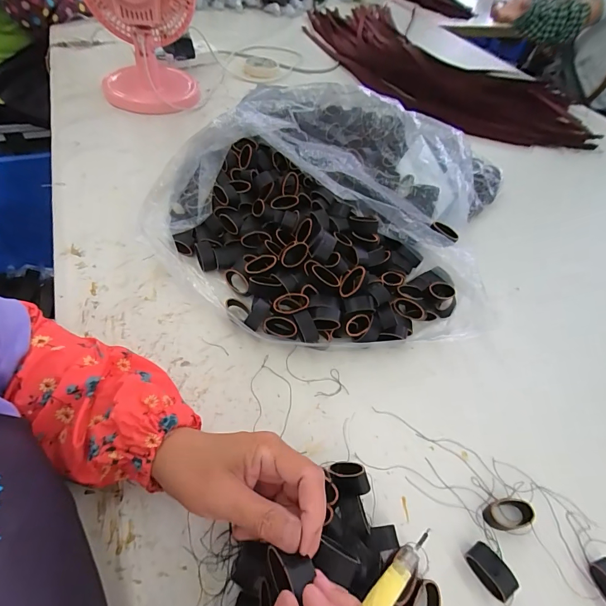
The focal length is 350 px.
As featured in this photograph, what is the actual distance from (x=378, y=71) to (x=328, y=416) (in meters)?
0.959

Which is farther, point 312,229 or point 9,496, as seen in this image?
point 312,229

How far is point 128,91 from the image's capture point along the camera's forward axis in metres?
0.700

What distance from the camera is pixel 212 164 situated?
0.485 m

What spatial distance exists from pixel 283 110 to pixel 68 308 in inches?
14.65

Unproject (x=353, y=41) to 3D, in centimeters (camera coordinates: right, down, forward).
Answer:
(14.4, -74.5, 99.7)

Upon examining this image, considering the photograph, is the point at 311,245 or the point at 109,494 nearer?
the point at 109,494

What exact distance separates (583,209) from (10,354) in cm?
84.0

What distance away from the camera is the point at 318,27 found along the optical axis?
1.168m

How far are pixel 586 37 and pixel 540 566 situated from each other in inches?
57.74

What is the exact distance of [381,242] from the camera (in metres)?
0.473

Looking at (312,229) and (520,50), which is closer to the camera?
(312,229)

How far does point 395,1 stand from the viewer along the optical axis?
1.251 meters

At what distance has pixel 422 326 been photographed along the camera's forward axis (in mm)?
452

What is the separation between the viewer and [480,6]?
5.345ft

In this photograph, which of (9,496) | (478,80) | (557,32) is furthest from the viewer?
(557,32)

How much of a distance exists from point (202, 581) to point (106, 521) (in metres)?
0.094

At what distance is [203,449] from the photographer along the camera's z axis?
0.819 feet

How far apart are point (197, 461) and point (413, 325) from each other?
311mm

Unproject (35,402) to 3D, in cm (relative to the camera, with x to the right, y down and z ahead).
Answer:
(-21.4, 7.9, 28.0)

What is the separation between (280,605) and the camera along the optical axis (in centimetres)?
19.8

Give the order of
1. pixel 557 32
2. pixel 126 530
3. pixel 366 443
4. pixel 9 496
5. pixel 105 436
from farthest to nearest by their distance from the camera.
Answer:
1. pixel 557 32
2. pixel 366 443
3. pixel 126 530
4. pixel 105 436
5. pixel 9 496

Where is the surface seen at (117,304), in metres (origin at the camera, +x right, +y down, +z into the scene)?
(-0.225, 0.002, 0.425)
